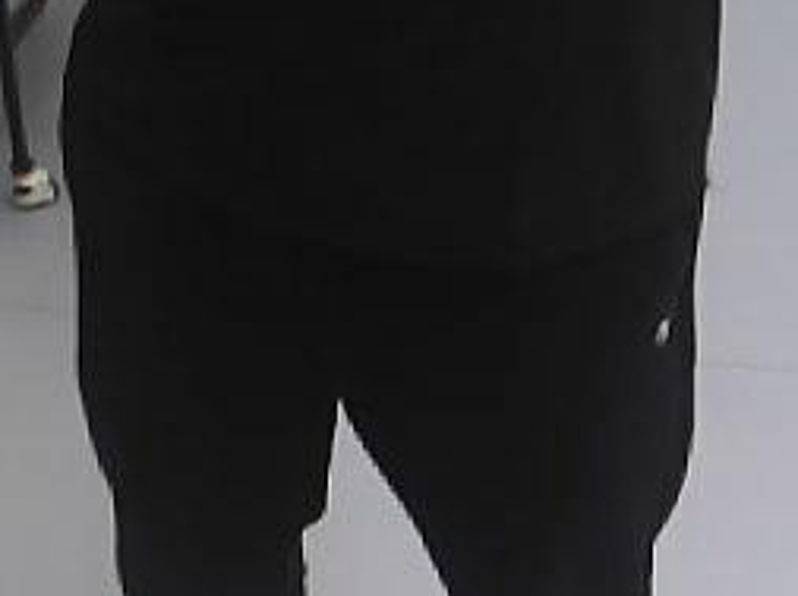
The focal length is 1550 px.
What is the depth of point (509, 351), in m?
0.825
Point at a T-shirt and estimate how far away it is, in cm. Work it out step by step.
Location: (402, 17)
Opposite edges: (86, 14), (717, 14)
Span in the image = 717 − 86 = 631 px
Physical span ≈ 32.6 cm
Distance = focal length × physical span ÷ span in the image = 1550 × 32.6 ÷ 631 = 80.1 cm
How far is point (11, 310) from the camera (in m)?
2.340
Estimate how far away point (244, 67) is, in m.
0.779
